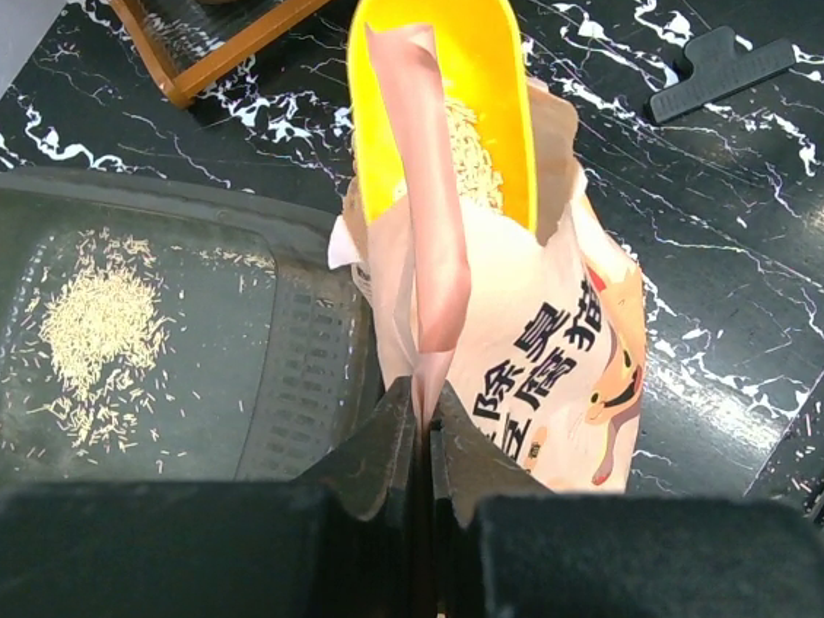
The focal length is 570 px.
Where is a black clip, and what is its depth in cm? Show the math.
Pixel: (716, 72)
Opposite edges: (700, 35), (727, 96)
Size in the image = √((727 − 700)² + (96 − 35)²) = 67 px
Actual size ≈ 4.6 cm
Depth = focal length × actual size / size in the image = 570 × 4.6 / 67 = 39.1 cm
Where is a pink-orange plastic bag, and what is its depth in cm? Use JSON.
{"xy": [512, 314], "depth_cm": 18.1}
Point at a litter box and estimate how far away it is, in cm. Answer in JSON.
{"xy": [199, 401], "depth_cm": 42.6}
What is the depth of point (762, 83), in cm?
39.2
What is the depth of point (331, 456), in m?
0.09
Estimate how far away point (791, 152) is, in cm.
38.1
